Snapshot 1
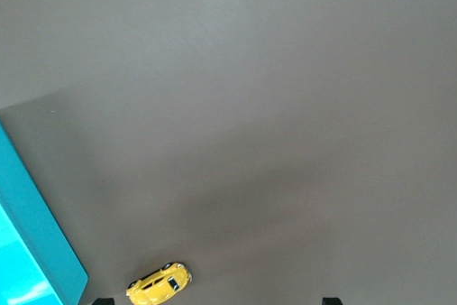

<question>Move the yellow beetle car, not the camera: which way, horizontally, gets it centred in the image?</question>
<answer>right</answer>
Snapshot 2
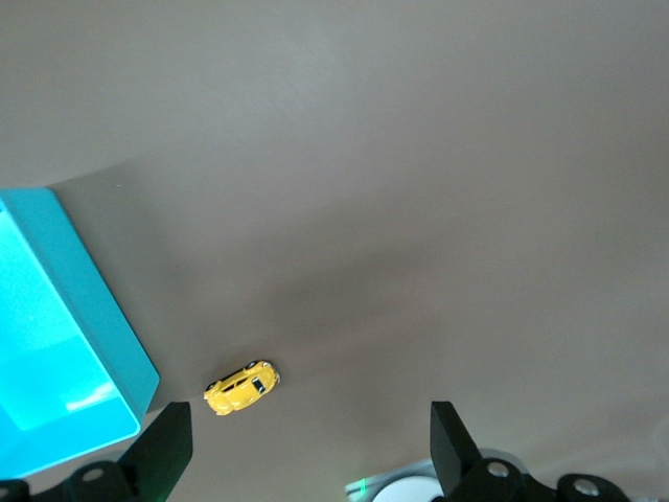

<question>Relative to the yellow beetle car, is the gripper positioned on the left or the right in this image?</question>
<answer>right</answer>
